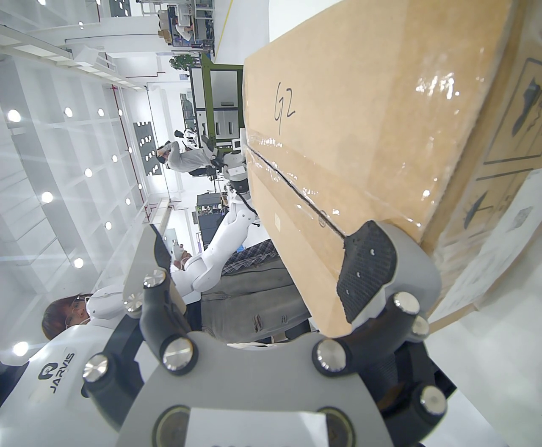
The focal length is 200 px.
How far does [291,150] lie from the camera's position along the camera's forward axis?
17.4 centimetres

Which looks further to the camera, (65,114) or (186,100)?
(186,100)

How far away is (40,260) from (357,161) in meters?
5.84

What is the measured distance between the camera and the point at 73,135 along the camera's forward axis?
4.59 m

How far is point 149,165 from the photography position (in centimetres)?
623.3

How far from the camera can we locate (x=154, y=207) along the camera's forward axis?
6295 millimetres

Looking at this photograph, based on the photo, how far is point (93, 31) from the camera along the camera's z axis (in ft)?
14.94

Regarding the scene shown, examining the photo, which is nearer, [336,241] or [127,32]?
[336,241]

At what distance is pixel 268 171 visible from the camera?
257mm

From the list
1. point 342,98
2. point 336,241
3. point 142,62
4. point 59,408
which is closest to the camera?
point 342,98

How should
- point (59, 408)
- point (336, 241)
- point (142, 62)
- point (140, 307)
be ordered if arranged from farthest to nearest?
1. point (142, 62)
2. point (59, 408)
3. point (336, 241)
4. point (140, 307)

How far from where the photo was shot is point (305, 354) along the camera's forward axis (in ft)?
0.18

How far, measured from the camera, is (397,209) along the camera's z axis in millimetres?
83

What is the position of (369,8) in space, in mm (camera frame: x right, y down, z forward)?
(42, -83, 72)

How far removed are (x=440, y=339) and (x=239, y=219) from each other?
0.45 m

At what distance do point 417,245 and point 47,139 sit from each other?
20.715ft

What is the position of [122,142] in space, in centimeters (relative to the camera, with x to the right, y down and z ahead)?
(-439.3, -233.3, 614.6)

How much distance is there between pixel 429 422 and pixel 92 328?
602mm

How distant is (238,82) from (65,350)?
6.320 ft

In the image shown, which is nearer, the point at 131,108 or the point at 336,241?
the point at 336,241

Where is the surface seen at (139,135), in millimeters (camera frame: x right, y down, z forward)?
(-3878, -2568, 6168)

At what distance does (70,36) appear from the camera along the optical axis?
4.46 m

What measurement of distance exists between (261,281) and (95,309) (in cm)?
59.5
